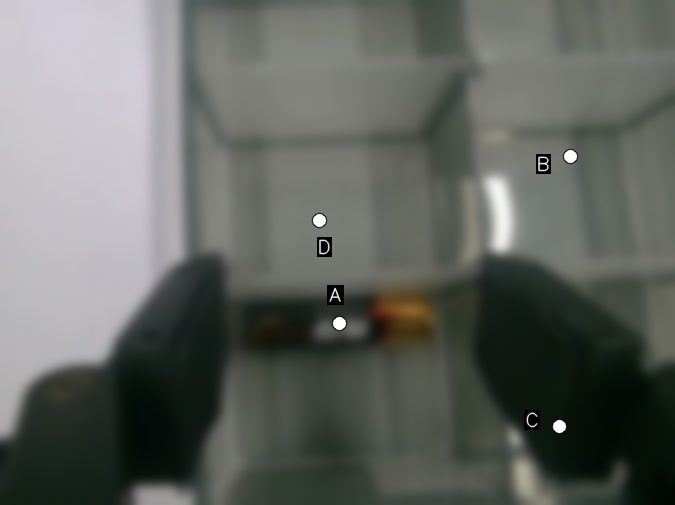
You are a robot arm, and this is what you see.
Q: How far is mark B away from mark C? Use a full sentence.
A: The Euclidean distance from mark B to mark C measures 11.4 centimetres.
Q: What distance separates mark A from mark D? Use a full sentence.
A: Mark D lies at a distance from mark A of about 3.9 centimetres.
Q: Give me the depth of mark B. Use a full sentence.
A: Mark B appears at a camera distance of 15.7 centimetres.
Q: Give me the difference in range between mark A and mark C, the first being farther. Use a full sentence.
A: Compared with mark C, mark A is farther from the lens by 5.7 centimetres.
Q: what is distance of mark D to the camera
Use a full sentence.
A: The distance from the camera to mark D is 14.8 centimetres.
